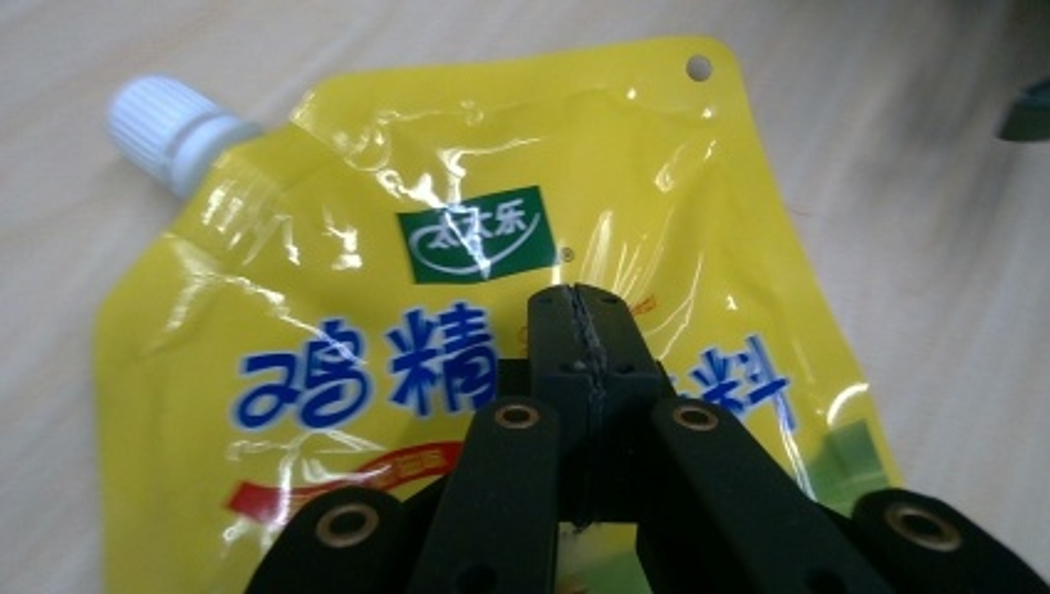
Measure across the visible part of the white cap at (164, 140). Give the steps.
Physical size ≈ 2.0 cm
Opposite edges: (142, 169), (201, 95)
Apparent size = √((201 − 142)² + (169 − 95)²) = 95 px
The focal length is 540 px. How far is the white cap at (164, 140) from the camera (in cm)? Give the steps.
Distance = focal length × physical size / apparent size = 540 × 2.0 / 95 = 11.4 cm
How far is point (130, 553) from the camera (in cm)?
9.6
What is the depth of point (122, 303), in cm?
9.4
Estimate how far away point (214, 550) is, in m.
0.08
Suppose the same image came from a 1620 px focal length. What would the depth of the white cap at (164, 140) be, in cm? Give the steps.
Distance = focal length × physical size / apparent size = 1620 × 2.0 / 95 = 34.1 cm
